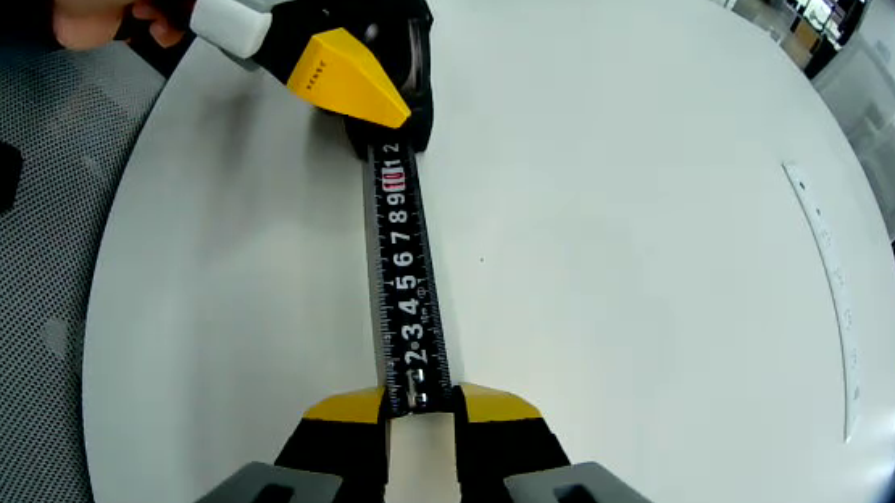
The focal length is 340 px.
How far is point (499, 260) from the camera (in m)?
0.150
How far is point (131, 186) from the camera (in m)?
0.178
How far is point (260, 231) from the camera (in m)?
0.159
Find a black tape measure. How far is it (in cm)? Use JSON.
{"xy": [405, 305], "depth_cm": 12.2}
